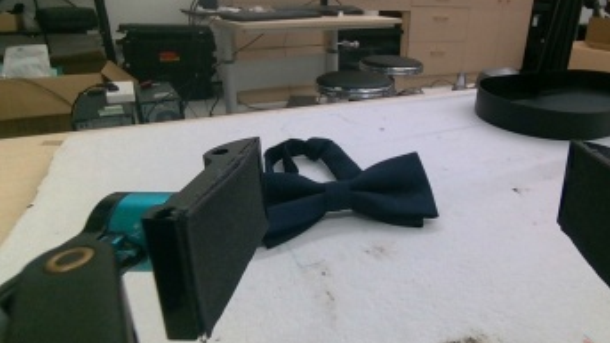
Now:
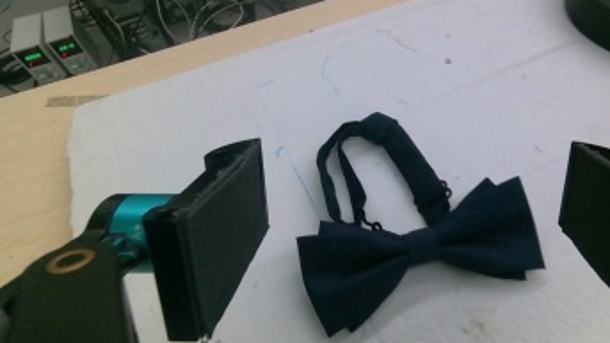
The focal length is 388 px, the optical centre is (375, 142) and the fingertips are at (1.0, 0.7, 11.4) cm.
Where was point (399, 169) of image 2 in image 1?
[330, 169]
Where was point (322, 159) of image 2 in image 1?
[270, 163]
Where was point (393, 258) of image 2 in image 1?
[313, 194]
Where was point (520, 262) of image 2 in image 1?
[417, 209]
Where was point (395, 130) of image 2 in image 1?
[330, 145]
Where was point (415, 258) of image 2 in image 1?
[330, 195]
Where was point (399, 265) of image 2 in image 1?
[316, 200]
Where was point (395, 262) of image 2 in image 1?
[314, 197]
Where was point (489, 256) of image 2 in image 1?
[392, 202]
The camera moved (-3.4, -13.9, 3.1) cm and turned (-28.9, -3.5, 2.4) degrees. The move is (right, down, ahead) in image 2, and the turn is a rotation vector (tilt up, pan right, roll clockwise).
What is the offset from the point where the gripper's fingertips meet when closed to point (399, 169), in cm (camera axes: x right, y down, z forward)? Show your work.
Match in image 1: (330, 169)
Lens distortion: small
Corrected for the turn = (330, 169) rotated by (28.9, 3.5, -2.4) degrees = (348, -36)
Shift in y = -36 - 169 = -205 px
Pixels from centre = -36 - 142 = -178 px
Depth = (focal length × move down - pixels from centre × move ahead) / shift = (388 × (-13.9) - (-178) × 3.1) / (-205) = (-5393.2 - (-551.8)) / (-205) = -4841.4 / (-205) = 23.6 cm
Right of the camera = (x - centre x) × depth / focal length = (399 - 375) × 23.6 / 388 = 1.5 cm
Down from the camera = (y - centre y) × depth / focal length = (169 - 142) × 23.6 / 388 = 1.6 cm
Offset = (right, down, depth) - fingertips = (1.5, 1.6, 23.6) - (1.0, 0.7, 11.4) = (0.5, 0.9, 12.2) cm
Between the fingers? no
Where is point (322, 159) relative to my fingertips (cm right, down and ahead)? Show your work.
Match in image 1: (270, 163)
Lens distortion: small
Corrected for the turn = (270, 163) rotated by (28.9, 3.5, -2.4) degrees = (283, -40)
Shift in y = -40 - 159 = -199 px
Pixels from centre = -40 - 142 = -182 px
Depth = (focal length × move down - pixels from centre × move ahead) / shift = (388 × (-13.9) - (-182) × 3.1) / (-199) = (-5393.2 - (-564.2)) / (-199) = -4829 / (-199) = 24.3 cm
Right of the camera = (x - centre x) × depth / focal length = (322 - 375) × 24.3 / 388 = -3.3 cm
Down from the camera = (y - centre y) × depth / focal length = (159 - 142) × 24.3 / 388 = 1.1 cm
Offset = (right, down, depth) - fingertips = (-3.3, 1.1, 24.3) - (1.0, 0.7, 11.4) = (-4.3, 0.4, 12.9) cm
Between the fingers? no
